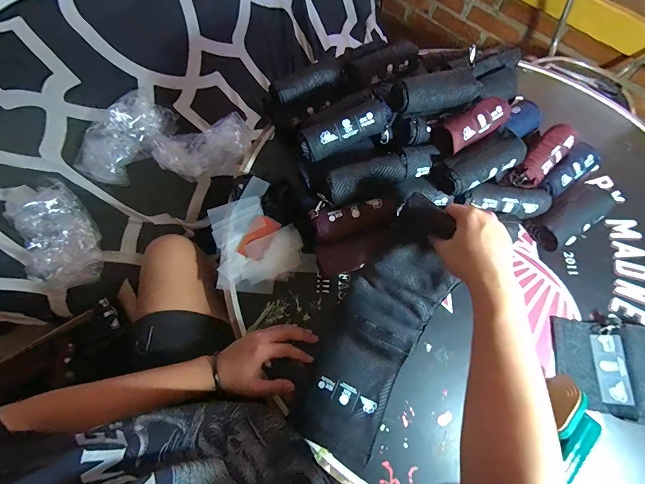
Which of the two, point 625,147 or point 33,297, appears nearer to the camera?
point 625,147

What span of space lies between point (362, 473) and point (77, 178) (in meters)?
1.072

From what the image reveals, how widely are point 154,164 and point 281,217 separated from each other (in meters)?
0.626

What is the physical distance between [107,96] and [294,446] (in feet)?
4.545

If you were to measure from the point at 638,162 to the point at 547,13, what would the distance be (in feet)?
2.153

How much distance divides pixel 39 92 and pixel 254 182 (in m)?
0.813

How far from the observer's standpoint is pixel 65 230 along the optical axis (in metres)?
0.853

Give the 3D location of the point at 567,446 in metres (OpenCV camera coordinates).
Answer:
(0.350, 0.292, 0.460)

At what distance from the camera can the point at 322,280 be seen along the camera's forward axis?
1.946 ft

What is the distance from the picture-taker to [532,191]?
59.8 centimetres

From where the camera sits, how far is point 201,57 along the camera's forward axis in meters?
1.053

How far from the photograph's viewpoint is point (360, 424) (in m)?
0.506

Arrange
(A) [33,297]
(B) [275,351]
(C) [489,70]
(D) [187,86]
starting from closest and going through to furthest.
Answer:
(B) [275,351], (C) [489,70], (A) [33,297], (D) [187,86]

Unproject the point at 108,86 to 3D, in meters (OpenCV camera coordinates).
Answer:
(-0.803, -0.585, 1.207)

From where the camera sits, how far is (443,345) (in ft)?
1.809

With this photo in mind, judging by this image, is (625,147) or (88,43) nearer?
(625,147)

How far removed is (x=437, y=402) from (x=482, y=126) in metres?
0.470

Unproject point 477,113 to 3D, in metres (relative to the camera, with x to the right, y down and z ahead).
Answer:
(0.267, -0.223, 0.557)

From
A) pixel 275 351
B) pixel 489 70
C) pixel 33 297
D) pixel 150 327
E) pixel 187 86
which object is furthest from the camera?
pixel 187 86

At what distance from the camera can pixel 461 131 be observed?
0.541 m

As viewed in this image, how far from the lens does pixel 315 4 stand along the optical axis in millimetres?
1189

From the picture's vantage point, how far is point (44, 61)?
89.1cm
